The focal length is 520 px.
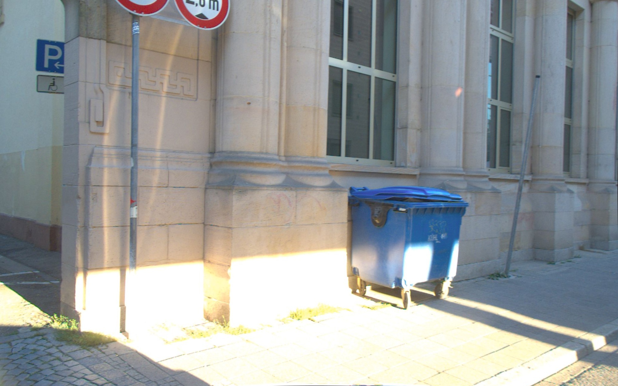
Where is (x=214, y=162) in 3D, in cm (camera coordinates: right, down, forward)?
(-102, -26, 530)

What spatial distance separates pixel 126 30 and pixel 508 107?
7808 mm

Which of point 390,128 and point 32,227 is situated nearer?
point 390,128

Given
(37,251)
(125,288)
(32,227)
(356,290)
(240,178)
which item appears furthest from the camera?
(32,227)

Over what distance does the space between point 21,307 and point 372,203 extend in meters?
4.07

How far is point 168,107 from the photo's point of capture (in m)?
5.08

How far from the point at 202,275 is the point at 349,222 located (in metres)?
1.76

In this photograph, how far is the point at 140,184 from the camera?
4.80 m

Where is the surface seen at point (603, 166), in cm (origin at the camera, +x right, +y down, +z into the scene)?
(682, -53, 1225)

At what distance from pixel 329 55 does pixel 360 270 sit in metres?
2.67

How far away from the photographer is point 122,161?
15.5 feet

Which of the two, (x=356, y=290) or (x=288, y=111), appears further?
(x=356, y=290)

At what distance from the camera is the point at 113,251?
15.2 ft

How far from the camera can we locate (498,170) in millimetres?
9988

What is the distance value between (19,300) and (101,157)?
240cm

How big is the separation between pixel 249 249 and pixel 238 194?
21.0 inches

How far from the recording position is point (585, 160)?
1242 centimetres

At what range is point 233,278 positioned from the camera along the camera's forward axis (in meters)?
4.96

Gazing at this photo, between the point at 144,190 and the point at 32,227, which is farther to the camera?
the point at 32,227

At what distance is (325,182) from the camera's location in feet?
18.8

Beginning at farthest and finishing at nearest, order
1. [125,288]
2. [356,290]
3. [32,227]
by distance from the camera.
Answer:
[32,227] > [356,290] > [125,288]

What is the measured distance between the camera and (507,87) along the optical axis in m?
10.5

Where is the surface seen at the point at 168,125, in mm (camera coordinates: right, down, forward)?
(-1418, -595, 5075)
